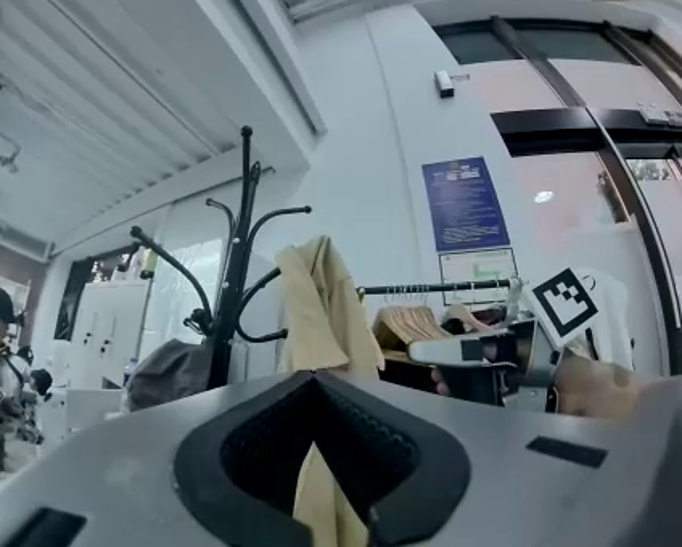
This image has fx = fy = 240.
Measure how far the rack seen at column 245, row 221 and the jacket seen at column 314, row 308 are from each other. In mm, please.
=> About 264 mm.
From the camera's point of view, is the rack seen at column 245, row 221 more than 200 mm away? Answer yes or no.
=> Yes.
Tell me which of the jacket seen at column 314, row 308 and the point at column 314, row 76 is more distant from the lens.
=> It's the point at column 314, row 76.
Which is at a greater distance from the camera, the point at column 398, row 314 or the point at column 240, row 229?
=> The point at column 398, row 314 is deeper.
the point at column 370, row 87 further than 3000 mm from cam
Answer yes or no.
=> No.
What's the z-distance of the point at column 106, row 131 from the camera (mm)?
=> It's about 1090 mm away.
What's the camera's distance to the point at column 399, row 139 (mm)?
=> 1201 mm, roughly.
